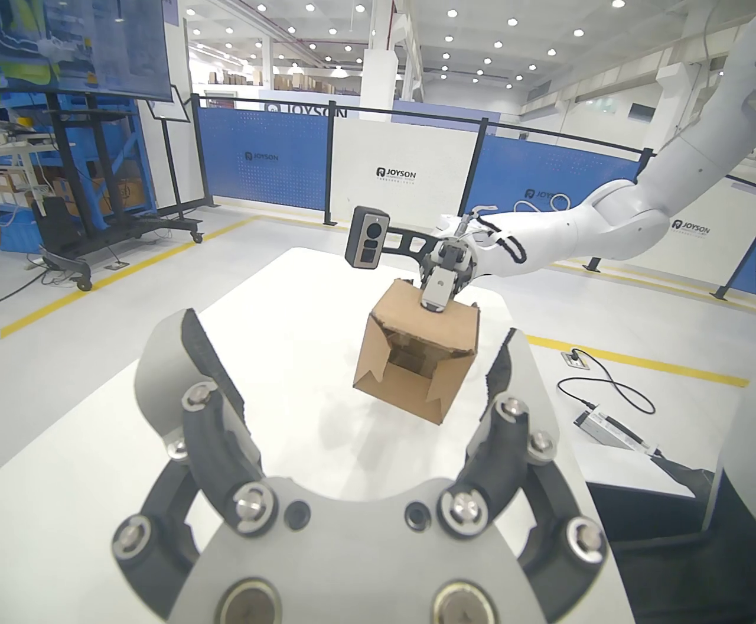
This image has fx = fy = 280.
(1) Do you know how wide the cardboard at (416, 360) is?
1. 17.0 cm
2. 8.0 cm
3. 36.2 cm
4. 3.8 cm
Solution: 2
